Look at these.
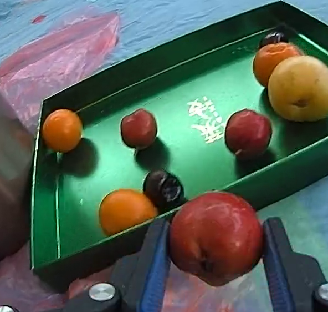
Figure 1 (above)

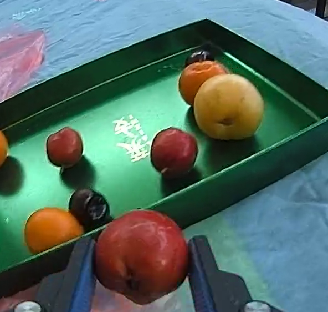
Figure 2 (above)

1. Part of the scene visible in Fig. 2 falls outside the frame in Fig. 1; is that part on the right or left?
right
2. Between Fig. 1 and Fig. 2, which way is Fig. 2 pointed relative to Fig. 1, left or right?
right
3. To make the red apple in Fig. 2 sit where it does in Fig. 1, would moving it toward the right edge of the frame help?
yes
